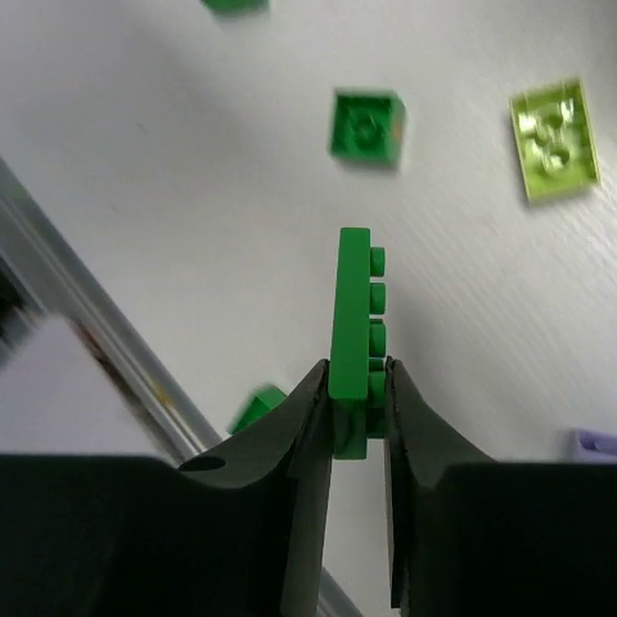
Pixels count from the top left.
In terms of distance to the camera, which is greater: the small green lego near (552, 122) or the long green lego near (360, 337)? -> The more distant is the small green lego.
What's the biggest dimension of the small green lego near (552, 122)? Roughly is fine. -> around 5 cm
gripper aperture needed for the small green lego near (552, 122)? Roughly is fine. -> The small green lego near (552, 122): about 3 cm.
